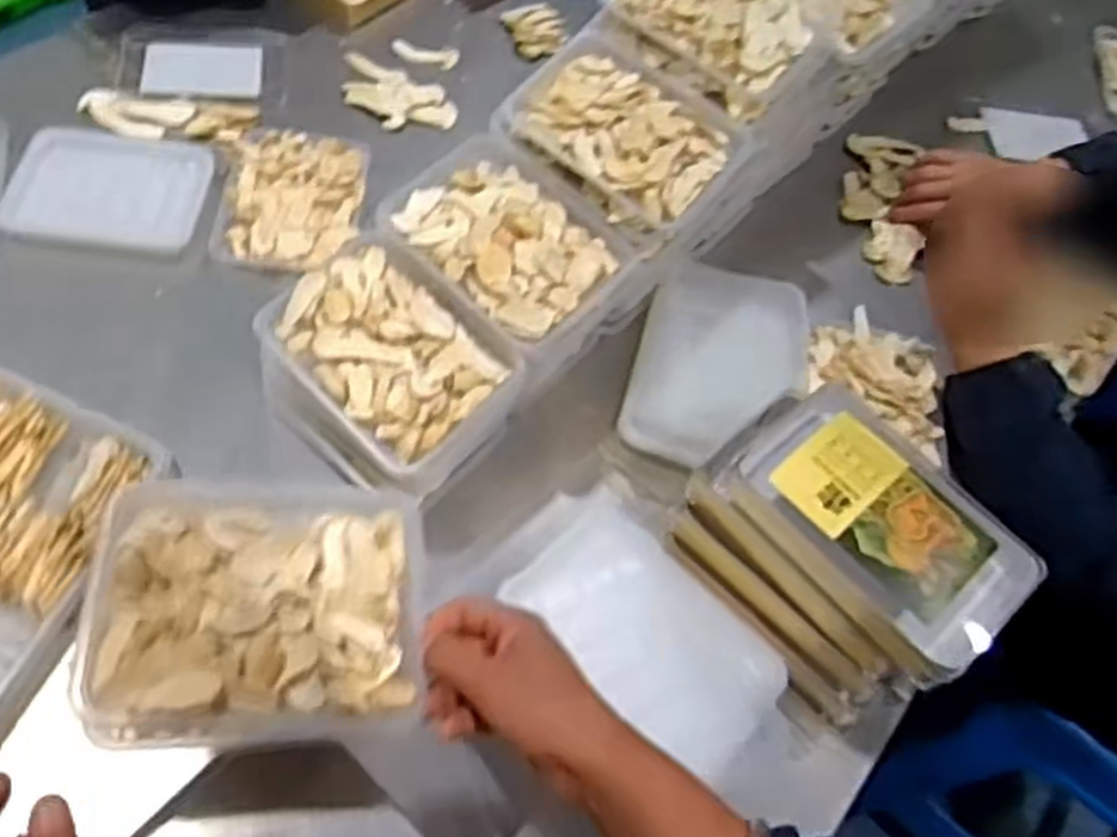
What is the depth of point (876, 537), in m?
0.63
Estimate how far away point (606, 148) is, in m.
0.78
